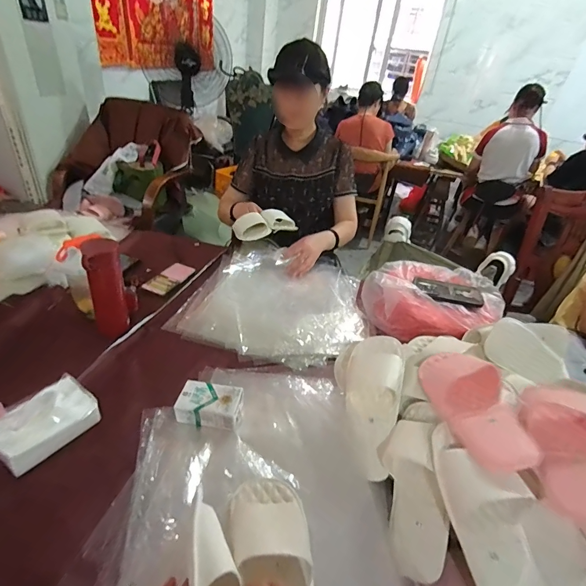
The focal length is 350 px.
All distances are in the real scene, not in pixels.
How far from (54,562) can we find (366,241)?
2.320 m

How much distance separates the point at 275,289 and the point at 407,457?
0.519 meters

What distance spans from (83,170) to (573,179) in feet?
8.576

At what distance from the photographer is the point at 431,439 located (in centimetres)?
49.8

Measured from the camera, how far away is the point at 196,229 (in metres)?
2.056

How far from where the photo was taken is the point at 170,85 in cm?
246.5

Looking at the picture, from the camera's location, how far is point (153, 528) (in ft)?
1.524

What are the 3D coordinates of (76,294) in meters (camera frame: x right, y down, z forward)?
(-0.475, 0.003, 0.765)

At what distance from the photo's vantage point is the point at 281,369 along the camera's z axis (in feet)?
2.392

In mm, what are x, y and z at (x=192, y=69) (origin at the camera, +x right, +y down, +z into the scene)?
(-503, -1121, 1750)

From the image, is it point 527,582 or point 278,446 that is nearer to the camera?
point 527,582

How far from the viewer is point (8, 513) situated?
472 mm

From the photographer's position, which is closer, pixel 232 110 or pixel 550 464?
pixel 550 464

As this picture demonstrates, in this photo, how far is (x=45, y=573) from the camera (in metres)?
0.425

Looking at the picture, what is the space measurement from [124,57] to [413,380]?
273.3 centimetres

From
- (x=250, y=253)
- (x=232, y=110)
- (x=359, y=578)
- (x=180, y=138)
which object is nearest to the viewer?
(x=359, y=578)

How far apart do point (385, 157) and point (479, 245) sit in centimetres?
82.5

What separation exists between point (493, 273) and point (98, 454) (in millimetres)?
1197

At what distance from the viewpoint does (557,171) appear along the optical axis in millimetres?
2004

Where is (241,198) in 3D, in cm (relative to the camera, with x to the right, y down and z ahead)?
(-18.0, -33.4, 123.2)

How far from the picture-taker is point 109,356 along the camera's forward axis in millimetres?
694

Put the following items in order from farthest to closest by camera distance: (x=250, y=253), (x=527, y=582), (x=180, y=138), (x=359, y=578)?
1. (x=180, y=138)
2. (x=250, y=253)
3. (x=359, y=578)
4. (x=527, y=582)

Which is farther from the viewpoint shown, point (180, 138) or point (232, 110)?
point (232, 110)
